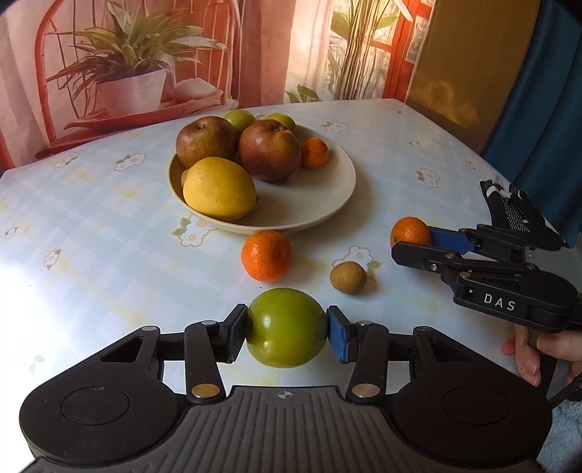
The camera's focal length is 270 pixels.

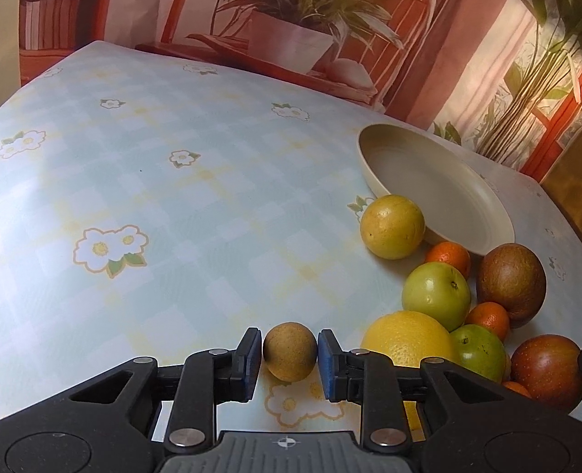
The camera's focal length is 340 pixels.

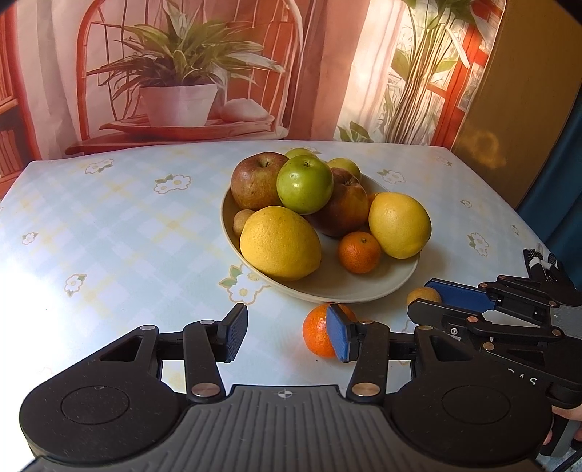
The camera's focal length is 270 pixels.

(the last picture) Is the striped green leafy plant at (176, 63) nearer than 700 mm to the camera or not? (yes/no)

yes

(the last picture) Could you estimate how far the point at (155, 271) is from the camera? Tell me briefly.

213 mm, roughly.

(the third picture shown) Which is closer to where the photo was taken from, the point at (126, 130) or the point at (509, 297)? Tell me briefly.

The point at (509, 297), by the look of it.

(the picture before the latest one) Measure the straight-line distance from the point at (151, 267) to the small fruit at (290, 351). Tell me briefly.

About 97 mm apart.

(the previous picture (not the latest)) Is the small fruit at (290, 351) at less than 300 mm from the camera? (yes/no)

yes

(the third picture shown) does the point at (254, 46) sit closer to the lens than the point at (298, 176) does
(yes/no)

no

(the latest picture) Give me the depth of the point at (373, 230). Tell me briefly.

Roughly 228 mm.

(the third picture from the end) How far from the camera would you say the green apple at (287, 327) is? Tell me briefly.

Maybe 130 mm.

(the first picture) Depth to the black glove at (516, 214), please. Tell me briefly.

Approximately 276 mm.

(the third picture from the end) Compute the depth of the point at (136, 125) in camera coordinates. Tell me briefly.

448 mm, roughly.

